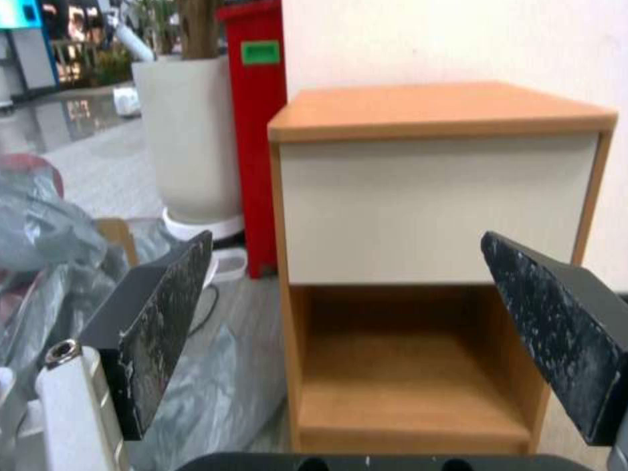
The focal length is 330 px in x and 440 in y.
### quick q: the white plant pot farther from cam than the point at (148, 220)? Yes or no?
no

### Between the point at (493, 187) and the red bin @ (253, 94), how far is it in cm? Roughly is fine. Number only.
63

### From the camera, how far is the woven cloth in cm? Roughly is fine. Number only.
not in frame

